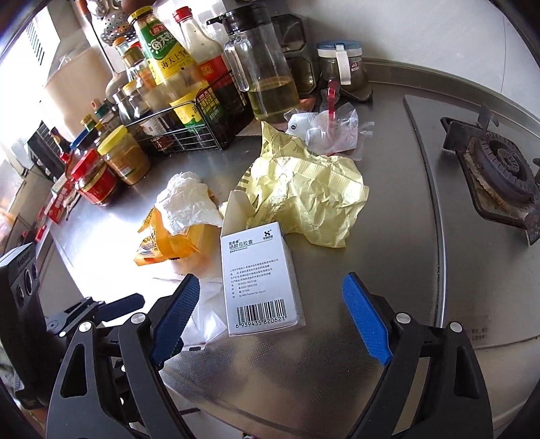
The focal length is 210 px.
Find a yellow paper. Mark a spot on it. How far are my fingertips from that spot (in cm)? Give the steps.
Where the fingertips would meet: at (271, 279), depth ≈ 12.9 cm
Yellow paper: at (316, 196), depth ≈ 14.6 cm
Ahead = object depth − fingertip depth = 14.6 − 12.9 = 1.7 cm
Right of the fingertips ≈ 3.2 cm
Down from the fingertips ≈ -5.5 cm
Distance = √(ahead² + right² + down²) = √(1.7² + 3.2² + (-5.5)²) = 6.6 cm
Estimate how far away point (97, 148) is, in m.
0.292
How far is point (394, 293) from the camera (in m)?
0.135
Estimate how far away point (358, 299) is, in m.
0.090
